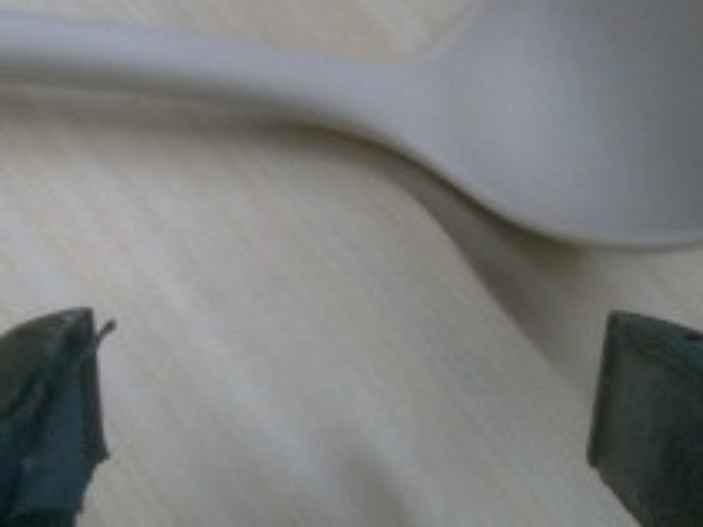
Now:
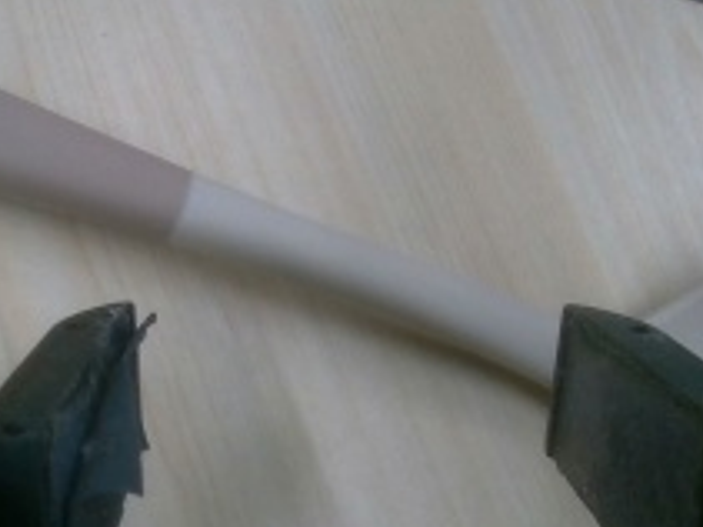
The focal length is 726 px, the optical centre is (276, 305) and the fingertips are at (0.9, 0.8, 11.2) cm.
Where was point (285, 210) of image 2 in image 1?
[1, 9]
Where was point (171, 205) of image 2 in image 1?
out of view
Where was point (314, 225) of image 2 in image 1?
[39, 17]
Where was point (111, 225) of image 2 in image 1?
out of view
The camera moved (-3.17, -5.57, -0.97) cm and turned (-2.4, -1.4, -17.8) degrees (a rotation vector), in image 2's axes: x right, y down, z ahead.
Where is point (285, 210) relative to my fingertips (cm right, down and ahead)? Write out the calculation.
Same point in image 1: (1, 9)
Lens distortion: small
Without the rotation = (1, 9) rotated by (2.4, 1.4, 17.8) degrees = (125, -93)
Disparity in y = -93 − 210 = -303 px
Pixels from centre = -93 − 305 = -398 px
Depth = (focal length × move down − pixels from centre × move ahead) / disparity = (726 × (-5.57) − (-398) × (-0.97)) / (-303) = (-4043.82 − 386.06) / (-303) = -4429.88 / (-303) = 14.6 cm
Right of the camera = (x − centre x) × depth / focal length = (285 − 276) × 14.6 / 726 = 0.2 cm
Down from the camera = (y − centre y) × depth / focal length = (210 − 305) × 14.6 / 726 = -1.9 cm
Offset = (right, down, depth) − fingertips = (0.2, -1.9, 14.6) − (0.9, 0.8, 11.2) = (-0.7, -2.7, 3.4) cm
Would closing now pinch that exact spot? no
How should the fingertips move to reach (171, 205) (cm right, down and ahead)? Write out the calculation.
Same point in image 1: out of view, so can't triangulate
Depth ≈ 13.7 cm
Right of the camera = (x − centre x) × depth / focal length = (171 − 276) × 13.7 / 726 = -2.0 cm
Down from the camera = (y − centre y) × depth / focal length = (205 − 305) × 13.7 / 726 = -1.9 cm
Offset = (right, down, depth) − fingertips = (-2.0, -1.9, 13.7) − (0.9, 0.8, 11.2) = (-2.9, -2.7, 2.5) cm
Would closing now pinch that exact spot? no
